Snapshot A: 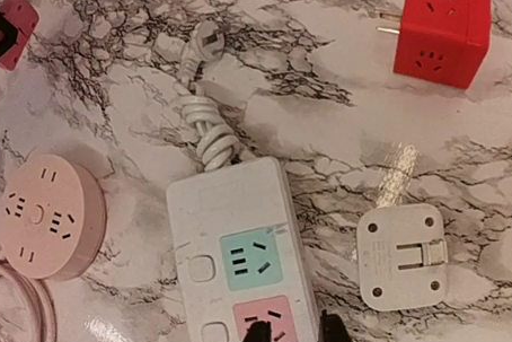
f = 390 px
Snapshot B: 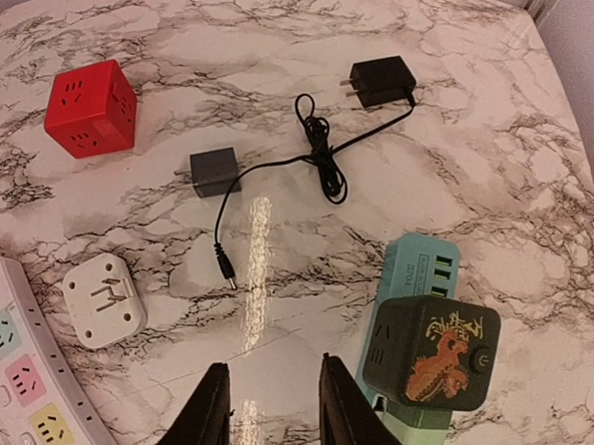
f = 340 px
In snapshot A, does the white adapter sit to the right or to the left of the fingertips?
Right

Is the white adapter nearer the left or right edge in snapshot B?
Left

